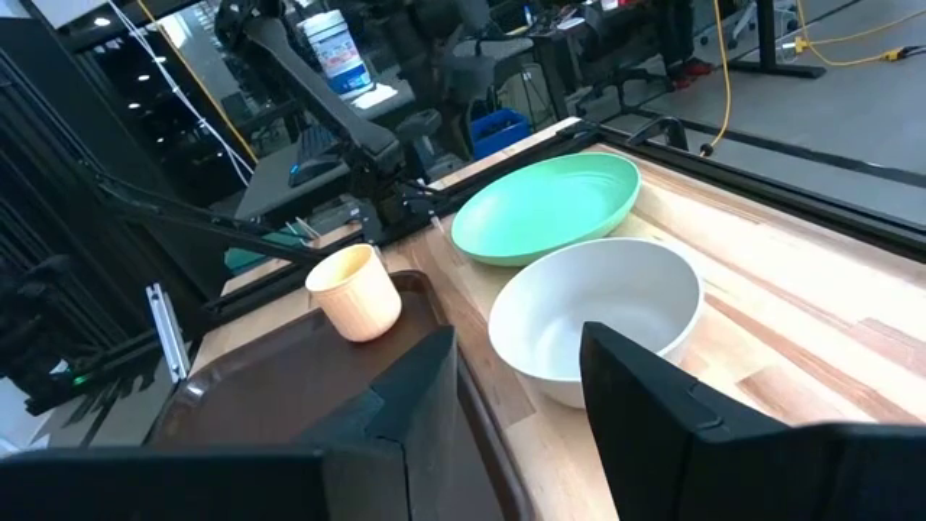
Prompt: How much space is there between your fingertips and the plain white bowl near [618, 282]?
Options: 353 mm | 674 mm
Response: 353 mm

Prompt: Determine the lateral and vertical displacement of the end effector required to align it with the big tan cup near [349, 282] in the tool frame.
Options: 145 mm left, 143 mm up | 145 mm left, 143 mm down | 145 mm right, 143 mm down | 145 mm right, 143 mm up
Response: 145 mm left, 143 mm down

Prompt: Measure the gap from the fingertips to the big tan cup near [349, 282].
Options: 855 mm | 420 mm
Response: 420 mm

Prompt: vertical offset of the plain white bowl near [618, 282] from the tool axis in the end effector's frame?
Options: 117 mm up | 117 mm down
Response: 117 mm down

